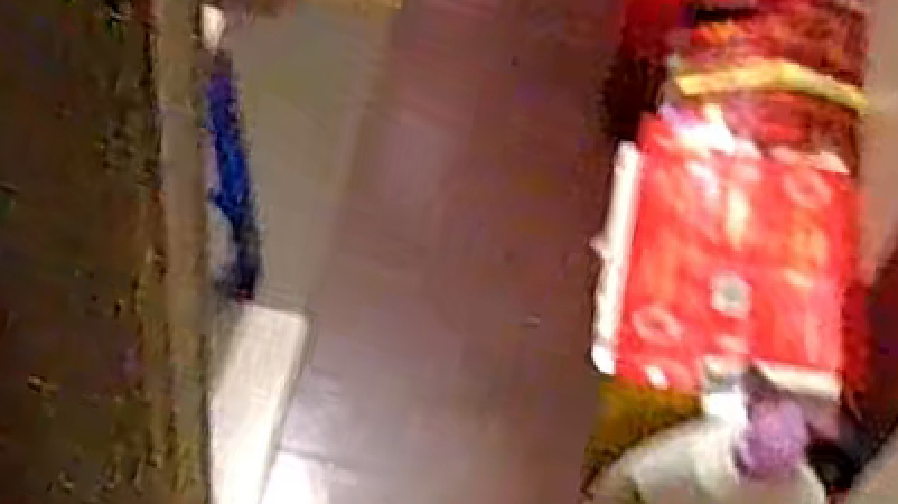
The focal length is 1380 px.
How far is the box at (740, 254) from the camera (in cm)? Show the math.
Endpoints: (687, 113), (687, 395)
True span ≈ 30.5 cm
Span in pixels = 395 − 113 = 282 px
Distance from the camera = focal length × true span / span in pixels = 1380 × 30.5 / 282 = 149.3 cm
